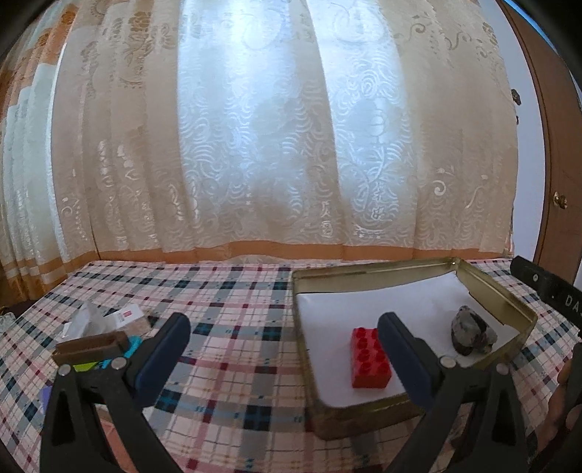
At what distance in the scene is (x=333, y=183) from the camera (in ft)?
1.205

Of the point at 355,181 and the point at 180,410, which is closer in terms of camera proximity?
the point at 180,410

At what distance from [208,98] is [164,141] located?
109 millimetres

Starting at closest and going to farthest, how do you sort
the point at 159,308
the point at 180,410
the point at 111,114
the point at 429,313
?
1. the point at 180,410
2. the point at 429,313
3. the point at 159,308
4. the point at 111,114

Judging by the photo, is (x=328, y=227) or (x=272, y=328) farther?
(x=328, y=227)

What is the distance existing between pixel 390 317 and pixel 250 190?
35.7 cm

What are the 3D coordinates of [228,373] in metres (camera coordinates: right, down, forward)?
(-0.060, 0.132, 0.184)

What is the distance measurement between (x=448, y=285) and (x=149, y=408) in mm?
427

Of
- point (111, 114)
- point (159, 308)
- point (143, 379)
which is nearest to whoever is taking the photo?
point (143, 379)

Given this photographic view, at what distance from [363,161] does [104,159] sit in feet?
1.746

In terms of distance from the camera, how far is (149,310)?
10.64 inches

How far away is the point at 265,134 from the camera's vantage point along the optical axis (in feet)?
1.204

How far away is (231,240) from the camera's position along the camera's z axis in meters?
0.425

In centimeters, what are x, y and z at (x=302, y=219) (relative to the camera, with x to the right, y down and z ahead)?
(1.9, -3.0, 39.7)

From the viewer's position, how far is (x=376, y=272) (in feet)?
1.006

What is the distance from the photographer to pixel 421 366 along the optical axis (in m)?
0.062

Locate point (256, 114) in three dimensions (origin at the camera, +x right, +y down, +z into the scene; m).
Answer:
(-0.060, -0.220, 0.362)

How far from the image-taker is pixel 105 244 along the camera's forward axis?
42.3 centimetres

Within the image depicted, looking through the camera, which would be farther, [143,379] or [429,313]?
[429,313]

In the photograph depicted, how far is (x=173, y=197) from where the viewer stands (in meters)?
0.379

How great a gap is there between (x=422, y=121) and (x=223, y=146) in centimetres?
36.5

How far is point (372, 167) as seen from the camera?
1.169ft

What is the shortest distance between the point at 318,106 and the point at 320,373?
0.358m
